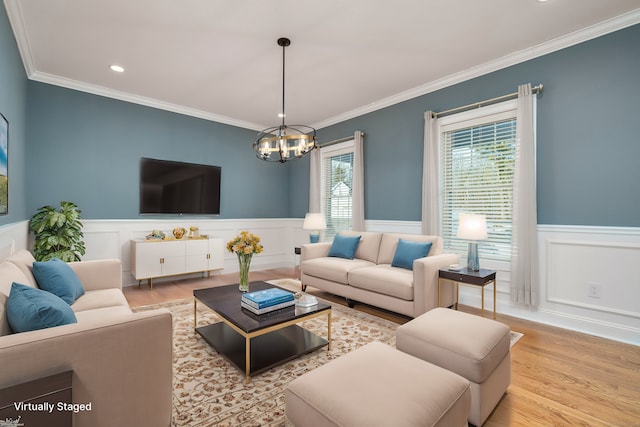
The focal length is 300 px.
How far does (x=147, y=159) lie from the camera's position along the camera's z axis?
4.55m

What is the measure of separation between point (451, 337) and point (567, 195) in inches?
89.6

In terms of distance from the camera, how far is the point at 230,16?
8.56 feet

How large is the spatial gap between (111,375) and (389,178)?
3.96m

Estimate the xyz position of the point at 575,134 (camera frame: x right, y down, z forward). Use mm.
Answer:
(2475, -765, 2861)

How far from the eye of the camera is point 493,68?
3373 millimetres

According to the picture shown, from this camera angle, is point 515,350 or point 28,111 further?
point 28,111

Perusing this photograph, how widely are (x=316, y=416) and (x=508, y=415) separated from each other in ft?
4.07

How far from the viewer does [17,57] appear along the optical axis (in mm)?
2996

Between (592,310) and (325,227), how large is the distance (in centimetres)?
325

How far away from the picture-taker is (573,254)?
2861 millimetres

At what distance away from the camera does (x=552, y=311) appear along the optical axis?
2.96 metres

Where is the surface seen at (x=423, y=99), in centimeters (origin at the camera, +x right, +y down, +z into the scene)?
(142, -157, 407)

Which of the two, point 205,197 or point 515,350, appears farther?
point 205,197

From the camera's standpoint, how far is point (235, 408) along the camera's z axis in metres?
1.70

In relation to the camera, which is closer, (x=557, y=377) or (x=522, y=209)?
(x=557, y=377)

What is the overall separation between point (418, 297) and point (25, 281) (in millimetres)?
2952

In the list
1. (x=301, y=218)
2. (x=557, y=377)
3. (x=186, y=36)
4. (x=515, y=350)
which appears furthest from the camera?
(x=301, y=218)

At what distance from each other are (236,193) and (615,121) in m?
5.16

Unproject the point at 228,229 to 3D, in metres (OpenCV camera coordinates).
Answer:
(-1.67, 0.29, 5.41)

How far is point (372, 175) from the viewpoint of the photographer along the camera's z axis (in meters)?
4.71

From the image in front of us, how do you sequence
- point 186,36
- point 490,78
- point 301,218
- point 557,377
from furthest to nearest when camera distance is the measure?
point 301,218 > point 490,78 > point 186,36 > point 557,377

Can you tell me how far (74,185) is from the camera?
399 cm
